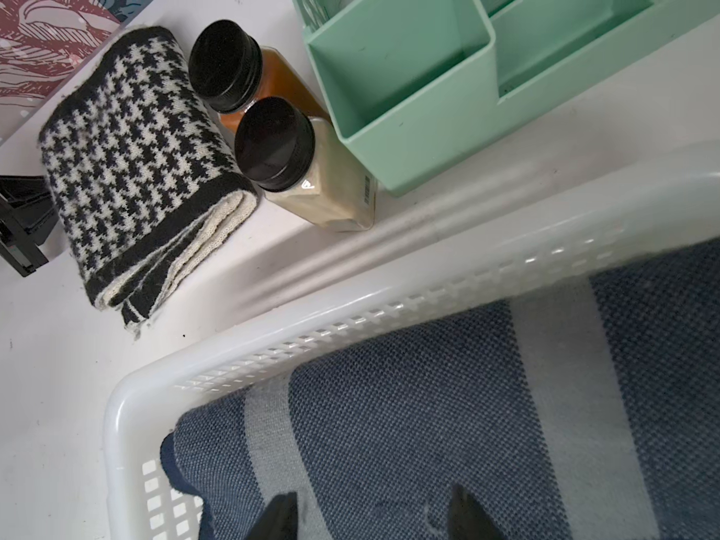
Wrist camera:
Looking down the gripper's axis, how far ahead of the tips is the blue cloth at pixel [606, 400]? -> Roughly 4.3 cm
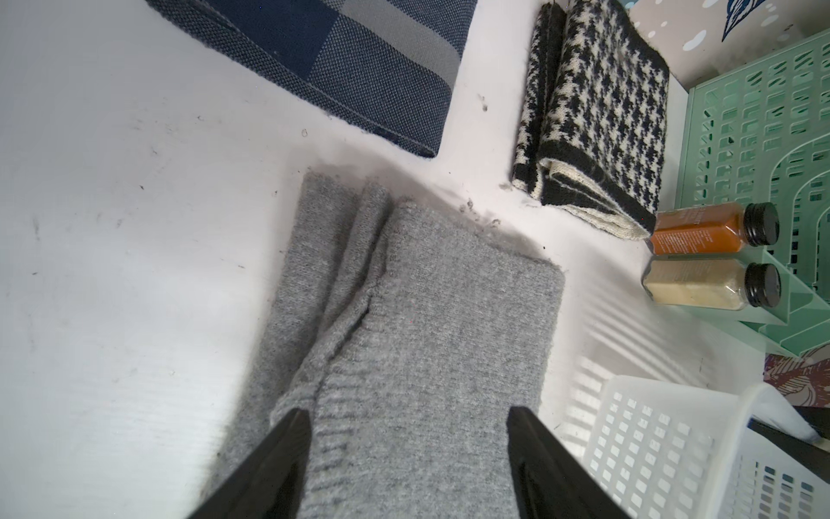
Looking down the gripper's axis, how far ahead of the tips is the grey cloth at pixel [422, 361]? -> Roughly 8.1 cm
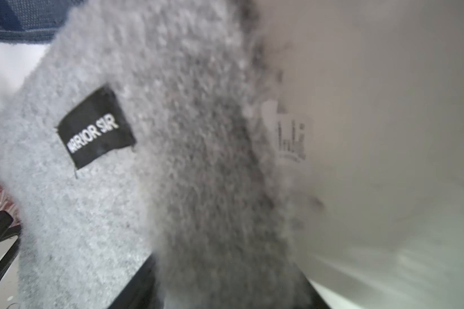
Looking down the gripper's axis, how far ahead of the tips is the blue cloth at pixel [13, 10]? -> Roughly 9.3 cm
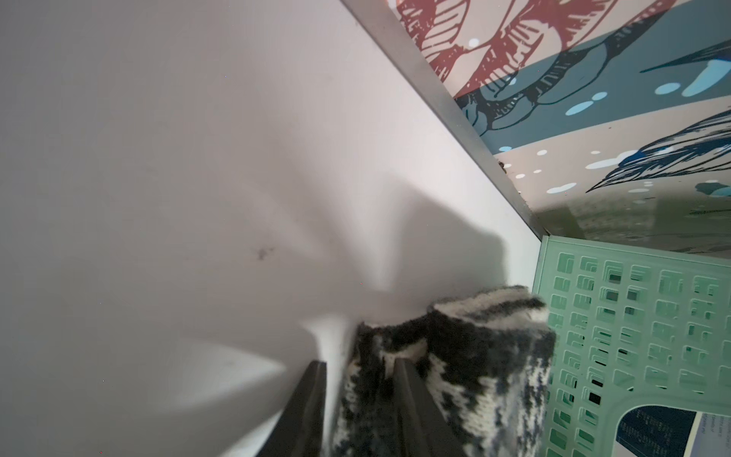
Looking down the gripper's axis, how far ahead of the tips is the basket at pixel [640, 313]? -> Roughly 13.3 cm
